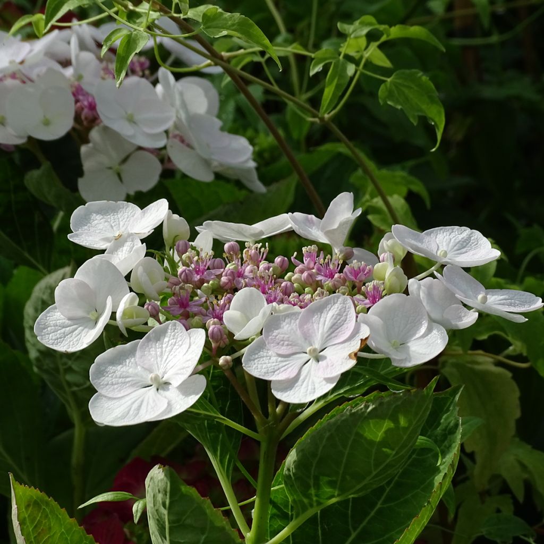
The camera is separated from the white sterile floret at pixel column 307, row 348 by 40 centimeters.
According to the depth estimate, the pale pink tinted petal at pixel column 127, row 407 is 40 centimeters from the camera.
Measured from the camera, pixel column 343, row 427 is 42 centimeters away.
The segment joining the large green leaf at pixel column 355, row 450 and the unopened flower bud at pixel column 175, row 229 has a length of 12 centimeters.
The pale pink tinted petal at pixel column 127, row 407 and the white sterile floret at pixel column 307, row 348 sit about 6 centimeters from each other.
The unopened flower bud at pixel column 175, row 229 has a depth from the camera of 47 centimeters.
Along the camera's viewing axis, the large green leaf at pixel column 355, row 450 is 42 centimeters out.
